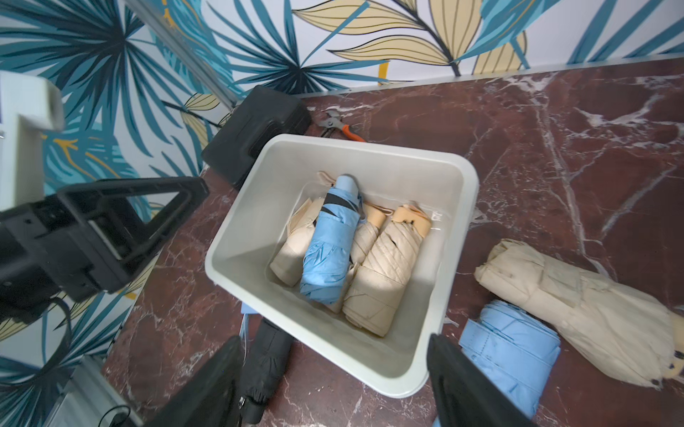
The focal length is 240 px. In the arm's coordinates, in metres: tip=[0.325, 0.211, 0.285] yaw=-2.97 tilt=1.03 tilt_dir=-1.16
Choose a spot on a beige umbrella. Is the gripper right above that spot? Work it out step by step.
Beige umbrella: pixel (573, 314)
Going straight down, the gripper lands at: (413, 354)
Gap right in the image: about 0.161 m
Gap up in the image: about 0.032 m
Image right, in the arm's axes = (cos(yaw), sin(yaw)) = (cos(-2.97), sin(-2.97)) = (-0.985, -0.171)
Image up, in the arm's axes = (-sin(yaw), cos(yaw)) = (0.171, -0.985)
Move = gap right * image right + gap up * image up = 0.161 * (-0.985, -0.171) + 0.032 * (0.171, -0.985) = (-0.153, -0.059) m
New position = tip + move = (0.325, 0.211) + (-0.153, -0.059) = (0.172, 0.152) m
Distance to move = sqrt((-0.153)^2 + (-0.059)^2) = 0.164 m
Lined up (within 0.02 m)? 0.164 >= 0.02, so no
